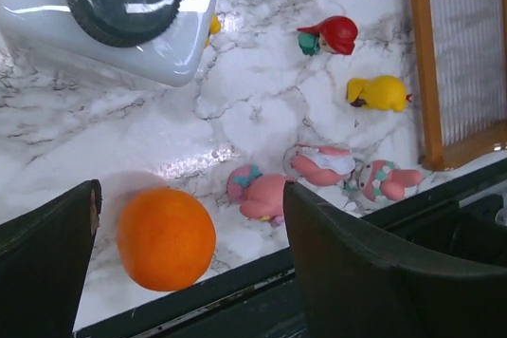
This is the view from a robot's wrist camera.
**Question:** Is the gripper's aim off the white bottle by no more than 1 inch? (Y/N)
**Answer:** N

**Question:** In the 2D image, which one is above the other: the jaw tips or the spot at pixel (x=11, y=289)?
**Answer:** the jaw tips

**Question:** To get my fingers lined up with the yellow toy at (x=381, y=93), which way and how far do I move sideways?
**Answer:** right 6.9 inches

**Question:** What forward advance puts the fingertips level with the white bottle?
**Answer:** ~0.9 inches

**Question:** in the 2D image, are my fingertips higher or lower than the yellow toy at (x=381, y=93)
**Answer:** lower

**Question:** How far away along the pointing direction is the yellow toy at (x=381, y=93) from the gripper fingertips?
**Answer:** ~7.2 inches

